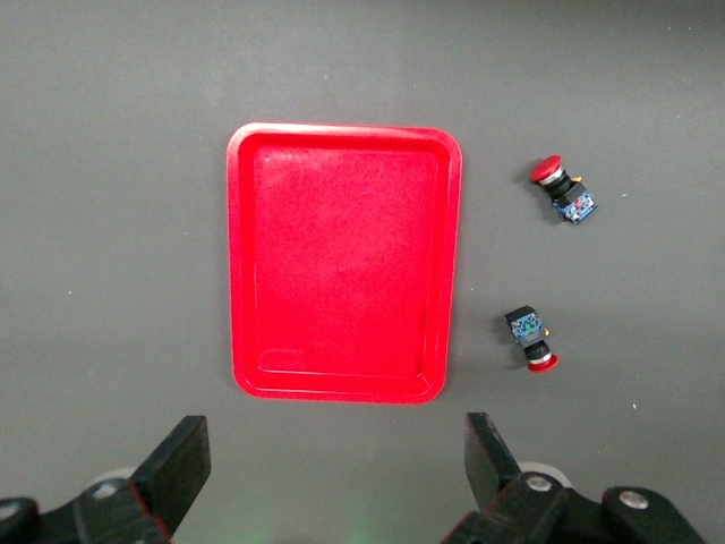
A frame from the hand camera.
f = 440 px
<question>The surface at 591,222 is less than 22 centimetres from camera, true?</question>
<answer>No</answer>
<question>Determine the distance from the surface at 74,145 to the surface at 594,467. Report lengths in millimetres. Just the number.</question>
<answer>783</answer>
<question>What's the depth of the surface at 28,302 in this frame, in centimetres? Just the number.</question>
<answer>55.5</answer>
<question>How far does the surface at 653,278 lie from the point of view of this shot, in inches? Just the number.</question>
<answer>21.3</answer>
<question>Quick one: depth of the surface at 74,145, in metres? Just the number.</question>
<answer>0.514</answer>
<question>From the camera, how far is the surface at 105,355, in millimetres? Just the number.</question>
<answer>569</answer>
